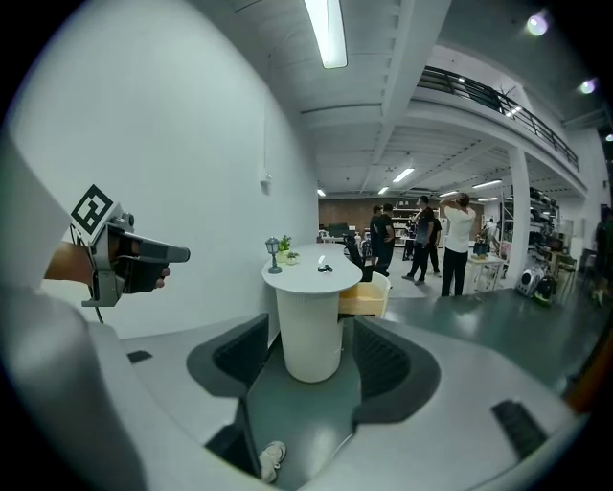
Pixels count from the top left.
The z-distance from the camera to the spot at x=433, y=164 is 2.793 metres.
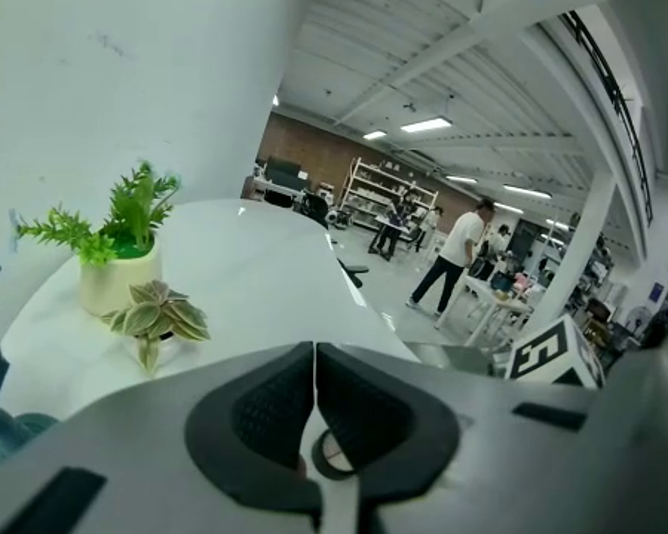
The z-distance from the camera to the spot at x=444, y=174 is 4.469 metres.
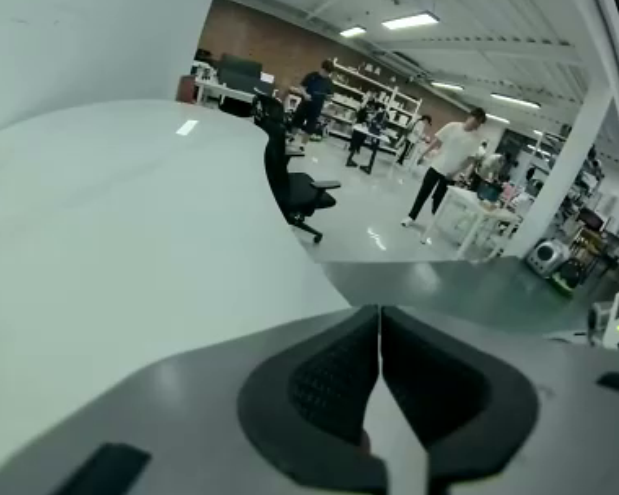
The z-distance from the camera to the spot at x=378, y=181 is 3.900 metres.
